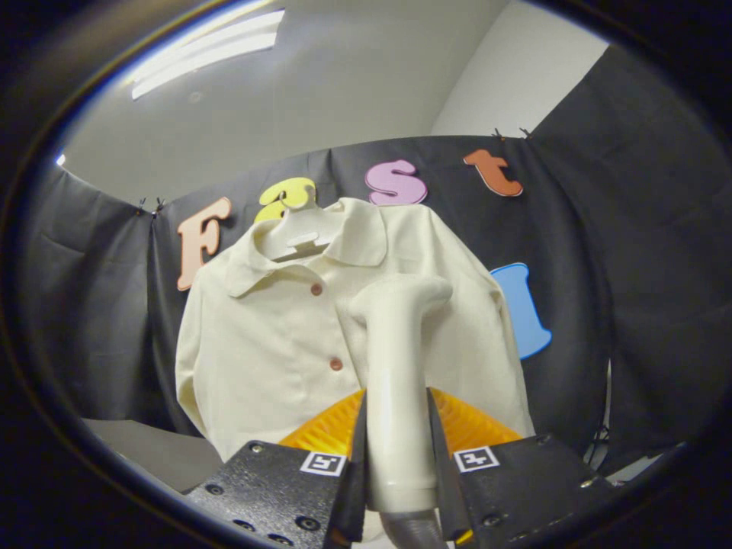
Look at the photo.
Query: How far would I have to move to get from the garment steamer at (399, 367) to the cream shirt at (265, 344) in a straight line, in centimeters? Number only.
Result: 19.9
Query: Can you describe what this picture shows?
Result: A fisheye view shows a black gripper with orange fingers holding a white steamer-like tool near a cream collared garment on a hanger, with colourful letters on a black curtain behind.
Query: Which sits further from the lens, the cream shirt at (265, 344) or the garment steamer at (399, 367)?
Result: cream shirt
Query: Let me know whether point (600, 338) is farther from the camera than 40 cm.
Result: Yes.
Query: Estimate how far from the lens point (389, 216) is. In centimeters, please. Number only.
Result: 35.6
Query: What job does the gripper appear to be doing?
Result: Steaming a hanging garment
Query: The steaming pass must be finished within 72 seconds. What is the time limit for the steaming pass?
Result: 72 seconds
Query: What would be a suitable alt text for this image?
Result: A gripper holds a white handheld steamer in front of a hanging cream shirt.
